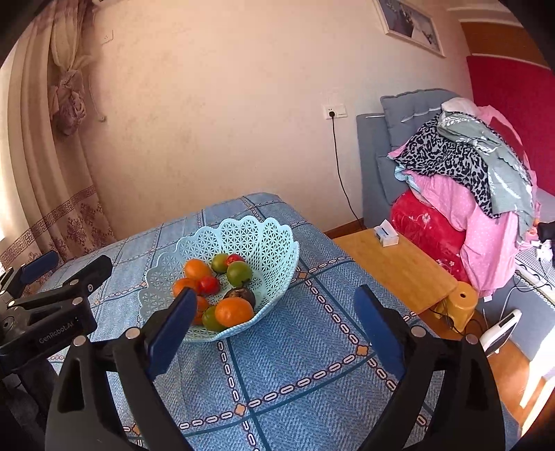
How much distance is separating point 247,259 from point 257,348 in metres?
0.149

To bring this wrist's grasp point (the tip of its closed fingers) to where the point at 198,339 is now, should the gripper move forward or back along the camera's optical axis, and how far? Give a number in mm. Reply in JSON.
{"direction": "forward", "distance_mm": 32}

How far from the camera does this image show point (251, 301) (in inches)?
9.14

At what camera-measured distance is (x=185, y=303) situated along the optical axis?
95 mm

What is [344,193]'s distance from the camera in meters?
1.476

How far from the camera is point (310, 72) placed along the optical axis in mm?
1053

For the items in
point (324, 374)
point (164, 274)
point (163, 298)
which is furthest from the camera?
point (164, 274)

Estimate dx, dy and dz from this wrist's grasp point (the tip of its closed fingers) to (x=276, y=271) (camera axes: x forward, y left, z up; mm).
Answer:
(144, -1, -18)

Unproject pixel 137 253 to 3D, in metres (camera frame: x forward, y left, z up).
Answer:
(0.432, 0.328, -0.058)

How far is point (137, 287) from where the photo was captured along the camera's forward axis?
1.046 ft

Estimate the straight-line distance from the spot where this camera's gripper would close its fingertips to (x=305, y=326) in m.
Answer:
0.108

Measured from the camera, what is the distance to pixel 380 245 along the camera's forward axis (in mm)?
982

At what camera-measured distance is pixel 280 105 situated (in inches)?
43.22

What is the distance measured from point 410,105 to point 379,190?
0.677m

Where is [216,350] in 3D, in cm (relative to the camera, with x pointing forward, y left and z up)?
(20.1, 6.5, -13.4)

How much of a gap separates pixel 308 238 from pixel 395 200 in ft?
3.867

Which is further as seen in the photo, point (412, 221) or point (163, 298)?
point (412, 221)

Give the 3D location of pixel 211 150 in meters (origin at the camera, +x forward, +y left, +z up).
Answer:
(1.089, 0.356, 0.433)

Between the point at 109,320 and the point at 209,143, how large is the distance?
3.391ft

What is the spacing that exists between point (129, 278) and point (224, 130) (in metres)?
0.968

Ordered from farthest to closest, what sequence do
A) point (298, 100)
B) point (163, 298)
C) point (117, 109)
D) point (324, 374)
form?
point (298, 100), point (117, 109), point (163, 298), point (324, 374)

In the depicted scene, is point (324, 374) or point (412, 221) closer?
point (324, 374)

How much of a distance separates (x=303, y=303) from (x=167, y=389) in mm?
189

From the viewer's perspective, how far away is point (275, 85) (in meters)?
1.041

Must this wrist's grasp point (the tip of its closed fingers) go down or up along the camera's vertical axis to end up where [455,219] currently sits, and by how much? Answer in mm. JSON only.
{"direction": "up", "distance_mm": 83}

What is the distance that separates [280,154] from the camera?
4.009 feet
